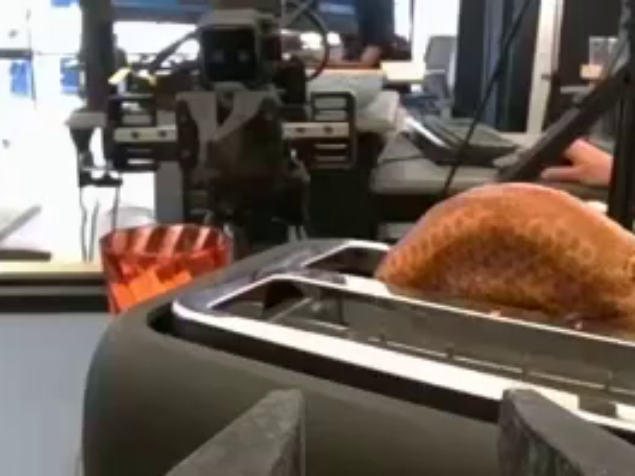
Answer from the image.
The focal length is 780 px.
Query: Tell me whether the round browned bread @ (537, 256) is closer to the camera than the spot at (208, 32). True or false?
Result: true
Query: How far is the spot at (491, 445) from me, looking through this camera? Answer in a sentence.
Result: The scene depth at the spot at (491, 445) is 0.157 meters.
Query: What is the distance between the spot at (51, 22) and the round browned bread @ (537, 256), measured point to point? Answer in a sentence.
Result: The vector from the spot at (51, 22) to the round browned bread @ (537, 256) has a length of 5.154 meters.
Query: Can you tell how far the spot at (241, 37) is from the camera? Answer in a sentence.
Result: The spot at (241, 37) has a depth from the camera of 0.583 meters.
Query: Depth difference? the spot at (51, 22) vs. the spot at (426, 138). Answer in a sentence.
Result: Along the optical axis, the spot at (51, 22) lies beyond the spot at (426, 138) by 3.670 meters.
